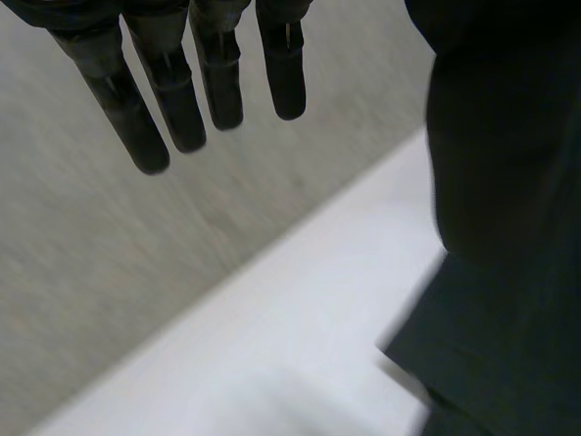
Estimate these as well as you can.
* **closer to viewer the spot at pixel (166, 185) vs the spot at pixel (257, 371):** The spot at pixel (257, 371).
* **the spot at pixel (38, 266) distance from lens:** 573 mm.
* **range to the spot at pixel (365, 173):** 869 mm.
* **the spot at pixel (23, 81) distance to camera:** 557 mm.
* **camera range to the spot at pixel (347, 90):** 845 mm.
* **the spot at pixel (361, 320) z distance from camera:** 409 mm.
